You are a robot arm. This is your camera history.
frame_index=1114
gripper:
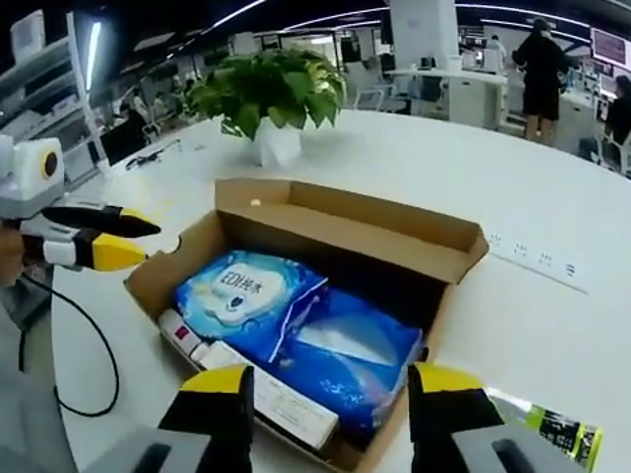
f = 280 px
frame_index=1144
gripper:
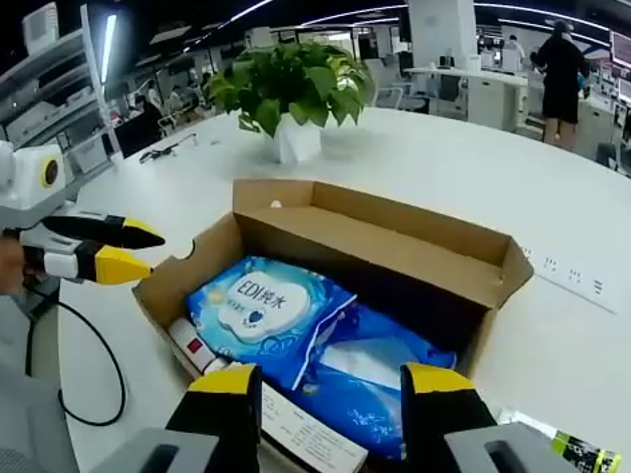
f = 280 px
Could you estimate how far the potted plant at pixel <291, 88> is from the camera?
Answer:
51.9 centimeters.
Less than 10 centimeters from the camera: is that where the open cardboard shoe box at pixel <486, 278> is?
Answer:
No.
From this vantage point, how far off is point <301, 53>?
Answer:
50.4 centimeters.
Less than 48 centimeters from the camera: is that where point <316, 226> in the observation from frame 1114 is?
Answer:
Yes.
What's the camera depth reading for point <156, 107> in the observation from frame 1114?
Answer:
499.4 centimeters.
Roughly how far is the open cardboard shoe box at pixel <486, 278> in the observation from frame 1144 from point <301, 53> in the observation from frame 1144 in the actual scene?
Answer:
54.2 centimeters.
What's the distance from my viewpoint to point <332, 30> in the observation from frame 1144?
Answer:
506.2 centimeters.
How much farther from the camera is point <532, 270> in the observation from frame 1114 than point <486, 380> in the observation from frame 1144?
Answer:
8.9 centimeters.
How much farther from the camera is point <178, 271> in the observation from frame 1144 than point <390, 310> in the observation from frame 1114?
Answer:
5.2 centimeters.
